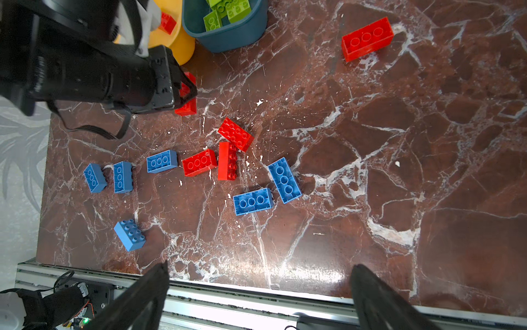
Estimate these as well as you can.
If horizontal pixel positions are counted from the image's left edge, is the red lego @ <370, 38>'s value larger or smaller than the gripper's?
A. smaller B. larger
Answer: B.
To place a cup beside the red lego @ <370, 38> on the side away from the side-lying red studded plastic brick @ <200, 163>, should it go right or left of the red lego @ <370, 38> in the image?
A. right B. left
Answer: A.
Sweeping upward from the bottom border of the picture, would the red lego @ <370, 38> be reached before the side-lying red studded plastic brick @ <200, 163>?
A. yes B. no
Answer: B.
